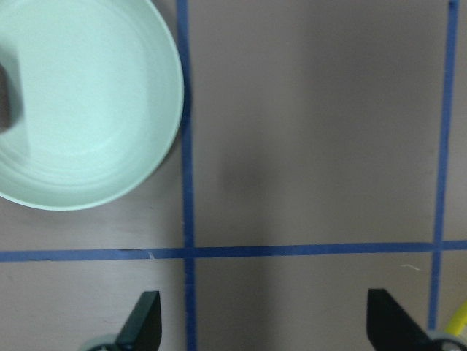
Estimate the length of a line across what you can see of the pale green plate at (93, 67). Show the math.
True size ≈ 14.0 cm
Edge pixels: (12, 105), (182, 105)
Size in the image = 182 − 12 = 170 px
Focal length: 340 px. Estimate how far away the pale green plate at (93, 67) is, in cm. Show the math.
Distance = focal length × true size / size in the image = 340 × 14.0 / 170 = 28.0 cm
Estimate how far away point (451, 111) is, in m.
0.303
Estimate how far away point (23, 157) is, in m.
0.279
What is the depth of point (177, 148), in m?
0.295
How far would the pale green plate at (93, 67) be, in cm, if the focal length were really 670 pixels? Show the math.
Distance = focal length × true size / size in the image = 670 × 14.0 / 170 = 55.2 cm
